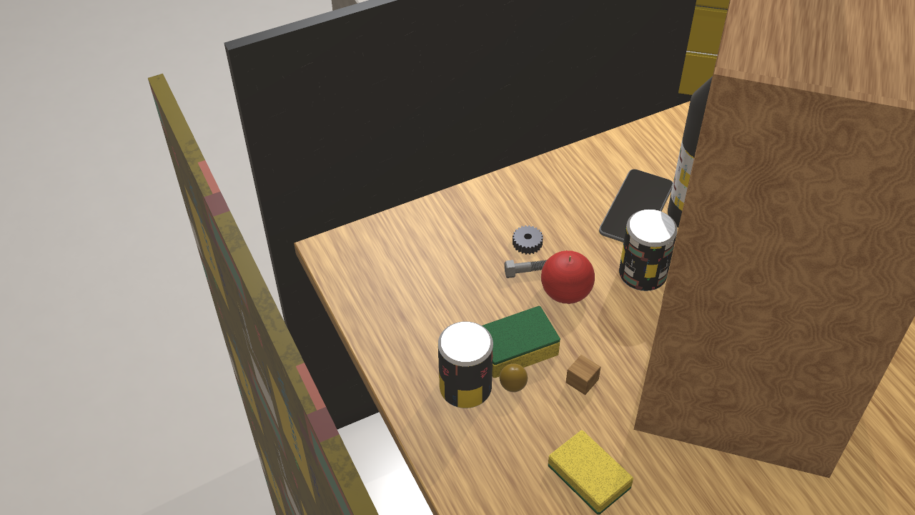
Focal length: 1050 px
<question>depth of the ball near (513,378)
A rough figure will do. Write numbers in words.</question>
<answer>One hundred forty-five centimetres.</answer>
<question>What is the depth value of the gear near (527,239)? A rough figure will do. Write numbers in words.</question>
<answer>One hundred sixty-five centimetres.</answer>
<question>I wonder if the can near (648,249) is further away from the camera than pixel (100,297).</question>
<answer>Nope.</answer>
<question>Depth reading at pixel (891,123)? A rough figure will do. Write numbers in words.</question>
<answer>Ninety-five centimetres.</answer>
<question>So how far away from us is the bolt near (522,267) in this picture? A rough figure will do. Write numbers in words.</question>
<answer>One hundred sixty-one centimetres.</answer>
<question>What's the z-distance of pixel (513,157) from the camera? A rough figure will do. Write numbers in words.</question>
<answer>Two hundred centimetres.</answer>
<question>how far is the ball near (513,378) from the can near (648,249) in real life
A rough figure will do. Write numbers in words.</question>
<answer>Twenty-eight centimetres.</answer>
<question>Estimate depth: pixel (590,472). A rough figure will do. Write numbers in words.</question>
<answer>One hundred thirty-seven centimetres.</answer>
